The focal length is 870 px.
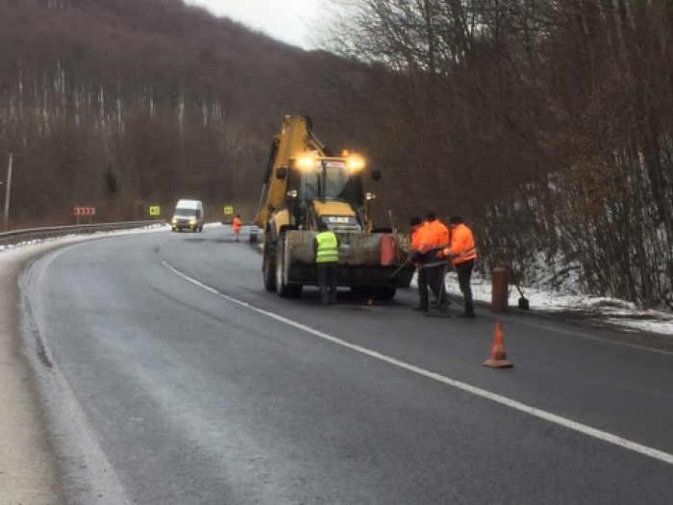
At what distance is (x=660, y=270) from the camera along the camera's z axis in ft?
53.0

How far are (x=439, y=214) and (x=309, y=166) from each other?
539 cm

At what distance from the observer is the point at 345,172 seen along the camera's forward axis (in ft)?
62.2

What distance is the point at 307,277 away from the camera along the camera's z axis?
16.8m

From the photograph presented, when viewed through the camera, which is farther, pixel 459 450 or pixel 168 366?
pixel 168 366

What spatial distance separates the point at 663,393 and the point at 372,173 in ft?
35.9

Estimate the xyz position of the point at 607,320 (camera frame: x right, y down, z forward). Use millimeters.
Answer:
(4481, 1130, 14336)

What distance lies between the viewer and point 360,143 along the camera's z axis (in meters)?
31.6

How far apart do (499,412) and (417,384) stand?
1364mm

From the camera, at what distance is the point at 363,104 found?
33.3 m

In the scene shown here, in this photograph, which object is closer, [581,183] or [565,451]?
[565,451]

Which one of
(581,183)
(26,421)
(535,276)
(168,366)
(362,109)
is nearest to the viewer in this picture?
(26,421)

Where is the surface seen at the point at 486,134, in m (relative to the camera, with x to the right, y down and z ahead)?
(3.76, -2.96, 21.66)

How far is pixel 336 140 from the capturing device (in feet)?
126

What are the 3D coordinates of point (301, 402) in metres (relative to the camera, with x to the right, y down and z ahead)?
(-0.31, 1.34, 7.72)

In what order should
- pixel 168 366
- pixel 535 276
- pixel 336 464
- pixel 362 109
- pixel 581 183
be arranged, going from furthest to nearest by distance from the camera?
pixel 362 109 > pixel 535 276 > pixel 581 183 > pixel 168 366 > pixel 336 464

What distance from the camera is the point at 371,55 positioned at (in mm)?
31672

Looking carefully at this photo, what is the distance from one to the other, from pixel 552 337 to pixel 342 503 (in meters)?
8.05

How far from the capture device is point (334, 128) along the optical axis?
38562mm

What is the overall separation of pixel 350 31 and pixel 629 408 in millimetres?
26743

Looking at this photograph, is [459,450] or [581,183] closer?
[459,450]

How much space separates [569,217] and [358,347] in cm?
957

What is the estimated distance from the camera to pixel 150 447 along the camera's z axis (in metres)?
6.18
